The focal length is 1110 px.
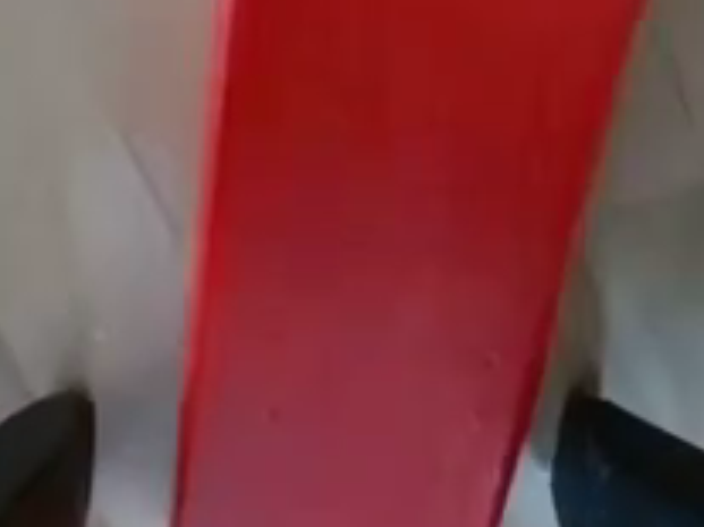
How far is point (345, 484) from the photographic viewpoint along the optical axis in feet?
0.293

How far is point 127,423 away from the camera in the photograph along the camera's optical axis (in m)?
0.101

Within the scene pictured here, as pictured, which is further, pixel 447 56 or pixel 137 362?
pixel 137 362

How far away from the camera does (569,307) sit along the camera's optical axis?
101 mm

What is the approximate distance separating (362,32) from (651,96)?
0.101ft

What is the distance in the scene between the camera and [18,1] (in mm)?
82

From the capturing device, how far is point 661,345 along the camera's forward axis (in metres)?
0.103

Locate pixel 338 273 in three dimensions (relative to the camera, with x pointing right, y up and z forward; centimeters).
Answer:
(-0.1, -0.1, 8.0)

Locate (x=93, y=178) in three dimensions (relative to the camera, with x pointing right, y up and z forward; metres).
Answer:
(-0.021, 0.007, 0.089)

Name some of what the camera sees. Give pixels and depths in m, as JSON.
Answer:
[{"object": "long red block", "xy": [420, 151], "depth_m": 0.076}]

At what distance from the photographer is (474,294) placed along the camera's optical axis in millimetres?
82

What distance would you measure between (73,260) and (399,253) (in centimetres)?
3.0

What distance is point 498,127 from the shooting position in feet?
0.249

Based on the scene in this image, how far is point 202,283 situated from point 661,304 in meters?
0.044

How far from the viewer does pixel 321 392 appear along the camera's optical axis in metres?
0.085
